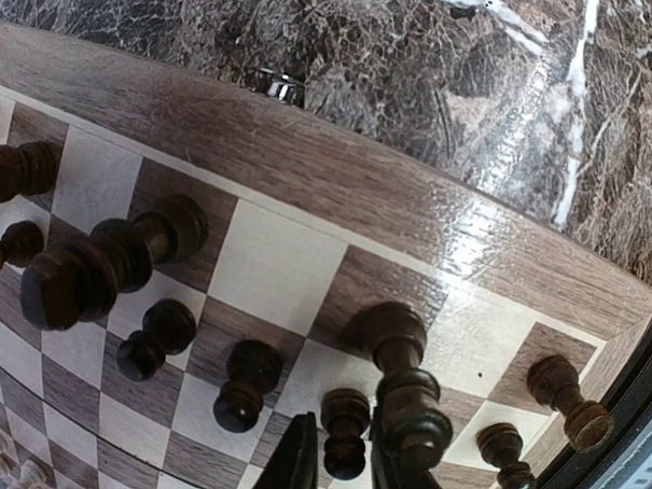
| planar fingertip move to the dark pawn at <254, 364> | 0.024 metres to the left, 0.017 metres up |
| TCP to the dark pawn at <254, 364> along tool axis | 0.008 metres |
